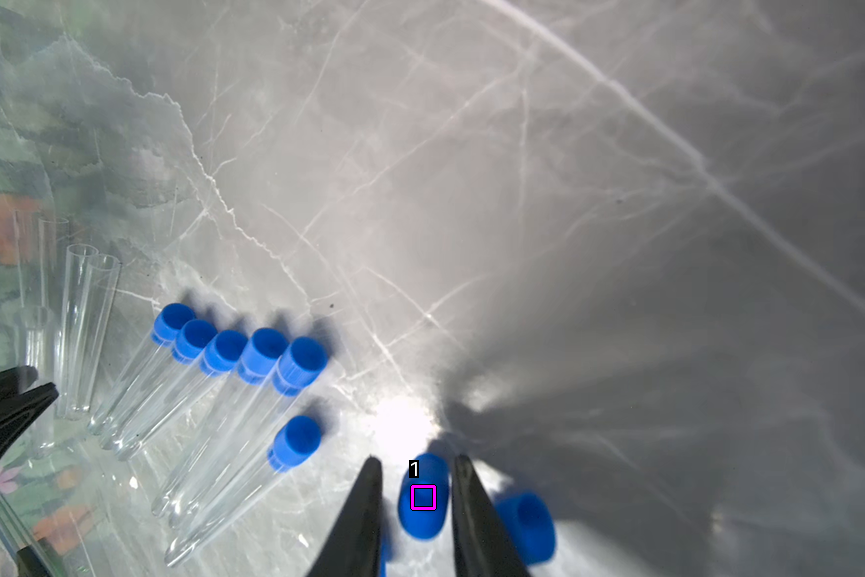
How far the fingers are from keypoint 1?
0.6 centimetres
